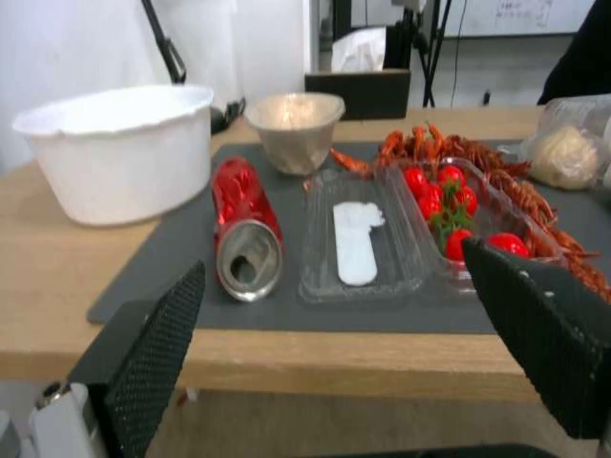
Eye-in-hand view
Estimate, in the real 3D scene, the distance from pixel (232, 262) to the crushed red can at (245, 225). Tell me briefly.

I'd say 29mm.

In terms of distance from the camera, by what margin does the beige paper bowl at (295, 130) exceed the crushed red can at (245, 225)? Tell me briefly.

Just about 142mm.

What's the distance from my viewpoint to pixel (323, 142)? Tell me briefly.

Looks like 424mm.

